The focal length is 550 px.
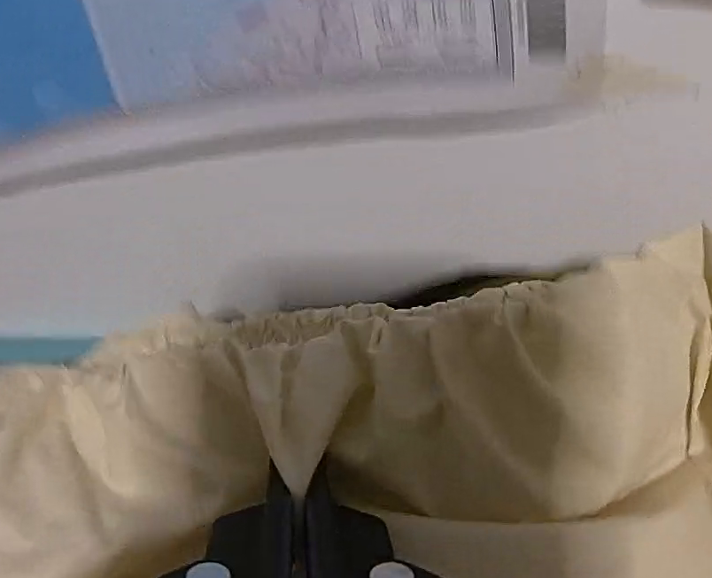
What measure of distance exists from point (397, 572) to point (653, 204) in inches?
6.76

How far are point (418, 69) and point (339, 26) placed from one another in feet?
0.096

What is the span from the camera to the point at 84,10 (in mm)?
164

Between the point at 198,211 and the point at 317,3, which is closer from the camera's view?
the point at 317,3

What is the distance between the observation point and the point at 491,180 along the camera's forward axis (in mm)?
195

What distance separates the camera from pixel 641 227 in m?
0.194

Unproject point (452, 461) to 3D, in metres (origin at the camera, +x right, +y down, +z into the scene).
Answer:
(0.025, 0.043, 0.133)

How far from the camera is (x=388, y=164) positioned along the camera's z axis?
0.198 meters

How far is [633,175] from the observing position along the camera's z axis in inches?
7.14

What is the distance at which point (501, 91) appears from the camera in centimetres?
17.3

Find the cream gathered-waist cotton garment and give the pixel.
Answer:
(467, 400)

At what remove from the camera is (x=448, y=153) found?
19.1 centimetres

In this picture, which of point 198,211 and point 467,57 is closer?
point 467,57

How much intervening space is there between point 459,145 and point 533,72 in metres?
0.039

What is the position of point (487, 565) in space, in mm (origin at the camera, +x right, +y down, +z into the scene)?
(32, 62, 113)

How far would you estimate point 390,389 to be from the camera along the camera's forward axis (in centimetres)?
14.2

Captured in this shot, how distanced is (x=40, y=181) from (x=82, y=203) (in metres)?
0.024

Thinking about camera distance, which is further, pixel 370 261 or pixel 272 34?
pixel 370 261
